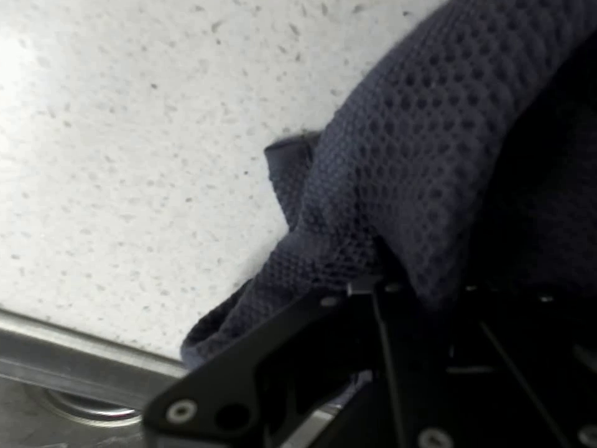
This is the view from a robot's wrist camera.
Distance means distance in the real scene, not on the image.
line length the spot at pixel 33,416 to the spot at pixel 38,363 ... 29.9 cm
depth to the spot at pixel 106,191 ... 17.0 cm
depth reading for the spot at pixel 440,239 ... 11.5 cm
